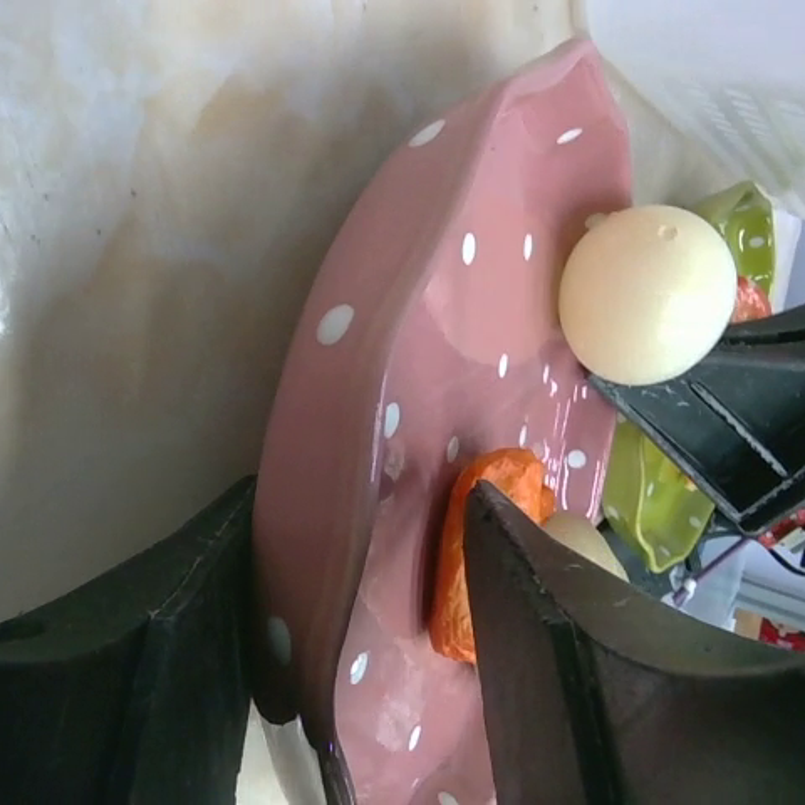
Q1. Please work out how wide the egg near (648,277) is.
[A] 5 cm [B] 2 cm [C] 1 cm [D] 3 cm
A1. A

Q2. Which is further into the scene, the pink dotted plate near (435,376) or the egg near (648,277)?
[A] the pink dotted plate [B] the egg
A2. B

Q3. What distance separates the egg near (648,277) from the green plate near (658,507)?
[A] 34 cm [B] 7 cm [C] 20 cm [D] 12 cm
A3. C

